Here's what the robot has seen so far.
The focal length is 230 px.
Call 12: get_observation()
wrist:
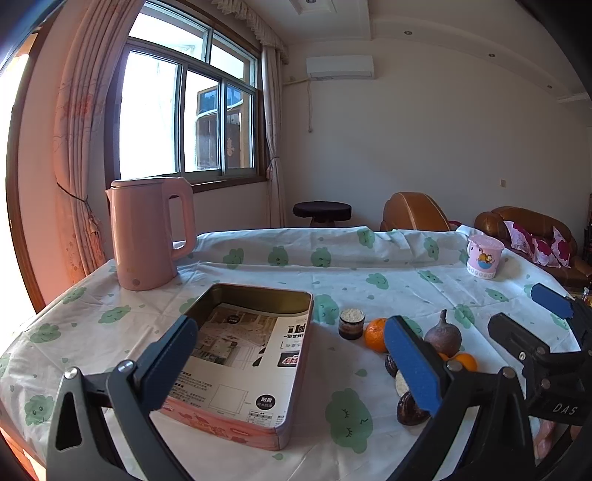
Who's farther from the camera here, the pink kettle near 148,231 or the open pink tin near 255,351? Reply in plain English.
the pink kettle
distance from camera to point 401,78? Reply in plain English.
1792 mm, roughly.
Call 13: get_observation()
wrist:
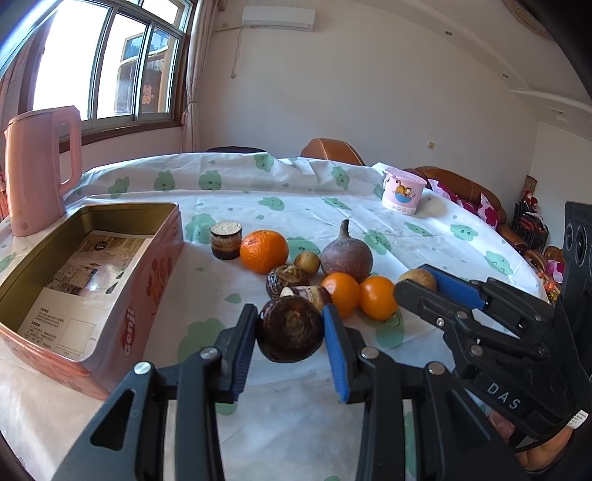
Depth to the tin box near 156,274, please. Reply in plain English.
It's roughly 158 mm from the lens.
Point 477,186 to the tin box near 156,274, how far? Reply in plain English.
Around 3548 mm.
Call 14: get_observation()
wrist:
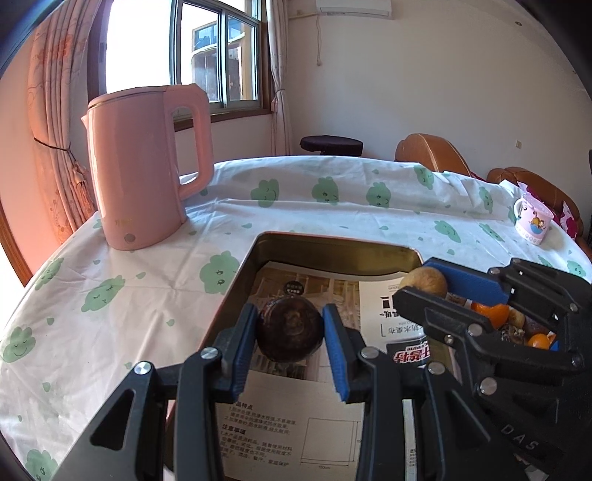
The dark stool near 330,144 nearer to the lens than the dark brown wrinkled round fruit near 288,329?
No
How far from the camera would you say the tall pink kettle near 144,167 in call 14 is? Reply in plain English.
About 228 mm from the camera.
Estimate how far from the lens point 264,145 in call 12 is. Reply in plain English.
Around 2294 mm.
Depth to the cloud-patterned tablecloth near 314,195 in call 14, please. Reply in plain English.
The camera is 356 mm from the cloud-patterned tablecloth near 314,195 in call 14.
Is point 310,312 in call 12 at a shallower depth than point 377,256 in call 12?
Yes
